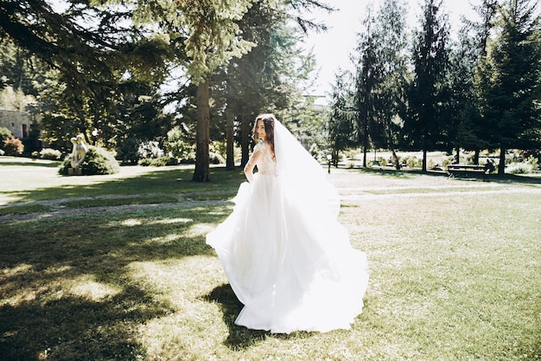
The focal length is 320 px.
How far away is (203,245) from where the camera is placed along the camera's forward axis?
688cm

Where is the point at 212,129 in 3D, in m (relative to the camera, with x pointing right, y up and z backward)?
(-5.30, 4.63, -28.94)

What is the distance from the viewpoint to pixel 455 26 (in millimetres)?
31281

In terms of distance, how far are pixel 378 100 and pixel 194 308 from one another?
34143 millimetres

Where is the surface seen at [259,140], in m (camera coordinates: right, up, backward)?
(-0.17, 0.61, -4.89)

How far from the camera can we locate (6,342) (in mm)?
3324

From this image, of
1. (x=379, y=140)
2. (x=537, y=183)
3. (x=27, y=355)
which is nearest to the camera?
(x=27, y=355)

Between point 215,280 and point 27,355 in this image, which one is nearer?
point 27,355

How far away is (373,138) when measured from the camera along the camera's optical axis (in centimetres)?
3456

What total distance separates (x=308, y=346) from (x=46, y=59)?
7858mm

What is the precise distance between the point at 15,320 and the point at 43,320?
33cm

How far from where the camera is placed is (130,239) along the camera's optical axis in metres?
7.28

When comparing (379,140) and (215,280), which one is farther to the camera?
(379,140)

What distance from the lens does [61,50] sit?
691 cm

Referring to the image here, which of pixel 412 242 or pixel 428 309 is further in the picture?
pixel 412 242

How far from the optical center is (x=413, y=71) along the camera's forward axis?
32094mm

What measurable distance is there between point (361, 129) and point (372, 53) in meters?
8.31

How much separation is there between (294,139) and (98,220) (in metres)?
6.88

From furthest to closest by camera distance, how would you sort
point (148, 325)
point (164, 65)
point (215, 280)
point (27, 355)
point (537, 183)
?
point (537, 183) → point (164, 65) → point (215, 280) → point (148, 325) → point (27, 355)

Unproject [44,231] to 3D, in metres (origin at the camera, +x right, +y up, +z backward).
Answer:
(-5.52, -1.25, -7.78)

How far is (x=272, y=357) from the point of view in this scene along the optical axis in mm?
3170

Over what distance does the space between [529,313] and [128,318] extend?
16.4ft

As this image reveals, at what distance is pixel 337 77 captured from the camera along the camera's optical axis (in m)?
37.4
